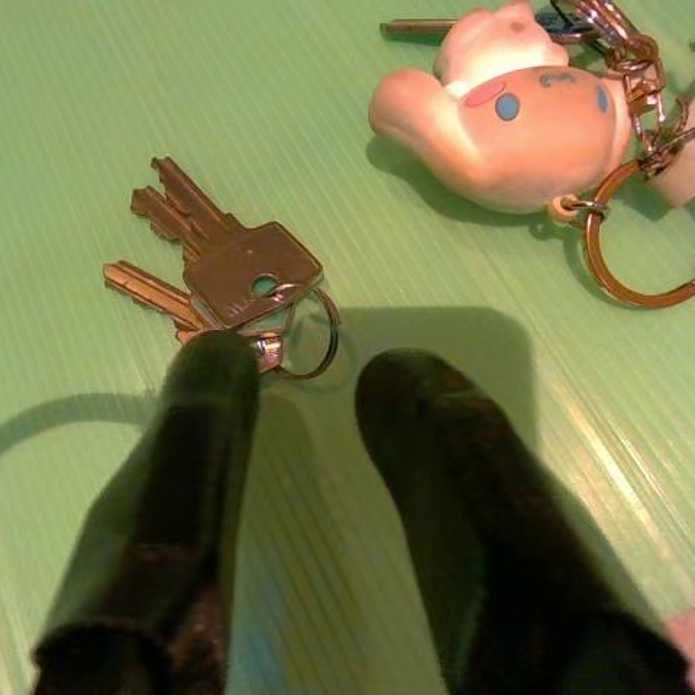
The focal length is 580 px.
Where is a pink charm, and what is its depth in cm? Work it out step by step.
Pixel: (519, 129)
Edge pixels: (439, 55), (590, 187)
Apparent size = √((590 − 439)² + (187 − 55)²) = 201 px
Physical size ≈ 4.1 cm
Depth = focal length × physical size / apparent size = 580 × 4.1 / 201 = 11.8 cm
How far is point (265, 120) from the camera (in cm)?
14.9
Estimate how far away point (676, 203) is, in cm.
11.6
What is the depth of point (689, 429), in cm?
11.4
